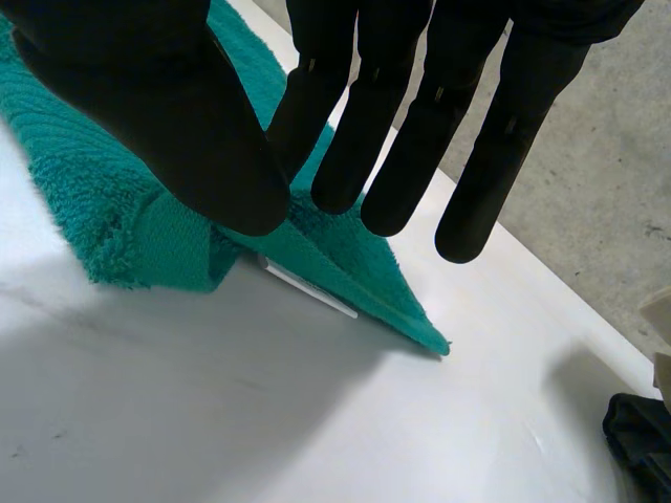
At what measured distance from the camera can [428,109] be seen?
0.129 meters

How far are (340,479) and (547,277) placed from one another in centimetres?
42.1

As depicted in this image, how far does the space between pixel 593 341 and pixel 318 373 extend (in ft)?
1.085

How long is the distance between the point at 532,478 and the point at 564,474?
0.027 m

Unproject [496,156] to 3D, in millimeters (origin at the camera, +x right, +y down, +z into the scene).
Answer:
(47, -26, 118)

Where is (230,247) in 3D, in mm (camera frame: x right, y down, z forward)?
(-36, 0, 149)

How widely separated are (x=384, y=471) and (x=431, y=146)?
0.330 ft

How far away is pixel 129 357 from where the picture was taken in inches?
4.06

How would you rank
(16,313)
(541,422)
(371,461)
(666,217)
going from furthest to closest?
(666,217) → (541,422) → (371,461) → (16,313)

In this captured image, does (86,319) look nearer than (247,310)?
Yes

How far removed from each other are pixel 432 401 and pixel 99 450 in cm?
11.7

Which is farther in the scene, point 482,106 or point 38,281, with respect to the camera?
point 482,106

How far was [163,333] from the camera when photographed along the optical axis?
0.114 meters

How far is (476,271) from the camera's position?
306 millimetres

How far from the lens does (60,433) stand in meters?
0.084

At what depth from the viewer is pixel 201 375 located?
11.1 centimetres

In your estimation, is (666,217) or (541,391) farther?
(666,217)

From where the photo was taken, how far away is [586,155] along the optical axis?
0.467 m

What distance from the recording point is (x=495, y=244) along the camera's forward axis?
16.28 inches

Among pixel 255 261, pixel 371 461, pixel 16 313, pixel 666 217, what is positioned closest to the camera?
pixel 16 313

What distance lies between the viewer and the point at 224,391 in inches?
4.40

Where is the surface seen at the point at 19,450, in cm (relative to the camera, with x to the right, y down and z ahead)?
(-6.0, 3.9, 7.9)

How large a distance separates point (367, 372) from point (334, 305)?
0.098 ft
